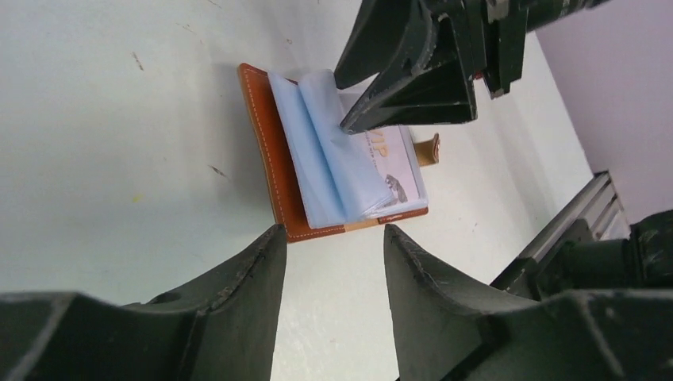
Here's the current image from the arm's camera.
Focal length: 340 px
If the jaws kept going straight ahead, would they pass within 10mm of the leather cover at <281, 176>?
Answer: No.
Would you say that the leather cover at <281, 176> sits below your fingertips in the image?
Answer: No.
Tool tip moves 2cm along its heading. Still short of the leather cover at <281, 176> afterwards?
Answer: Yes.
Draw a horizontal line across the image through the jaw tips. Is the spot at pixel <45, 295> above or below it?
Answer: Below.
